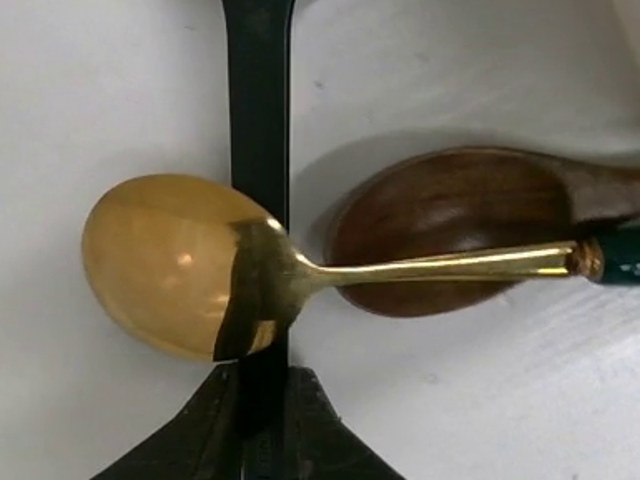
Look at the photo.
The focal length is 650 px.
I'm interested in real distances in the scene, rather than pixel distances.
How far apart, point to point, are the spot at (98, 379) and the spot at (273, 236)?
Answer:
About 2.3 in.
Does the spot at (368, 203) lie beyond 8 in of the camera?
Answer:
no
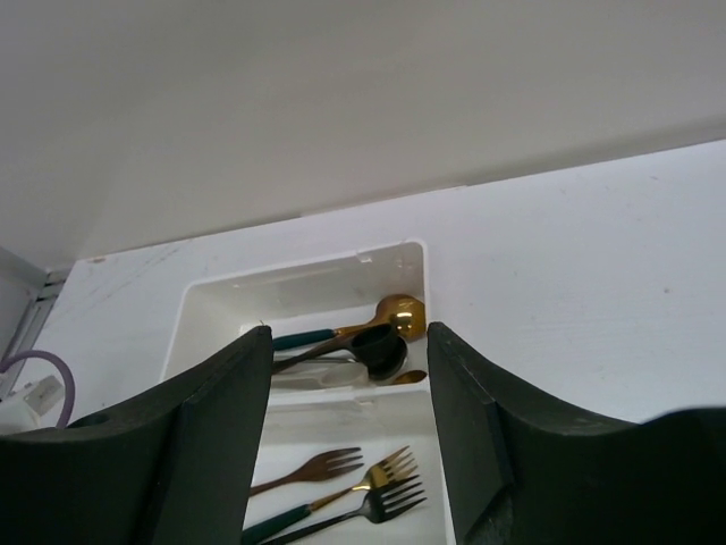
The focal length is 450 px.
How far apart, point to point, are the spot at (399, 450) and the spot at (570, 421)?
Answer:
About 13.7 in.
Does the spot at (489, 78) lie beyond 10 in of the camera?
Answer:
yes
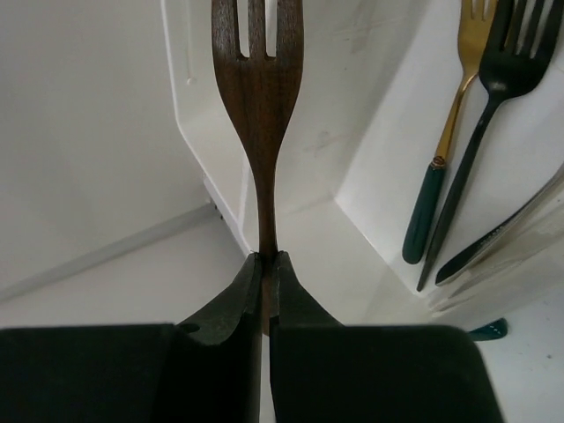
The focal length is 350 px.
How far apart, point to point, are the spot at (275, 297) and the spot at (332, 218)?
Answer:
About 8.7 in.
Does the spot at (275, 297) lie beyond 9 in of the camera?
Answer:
no
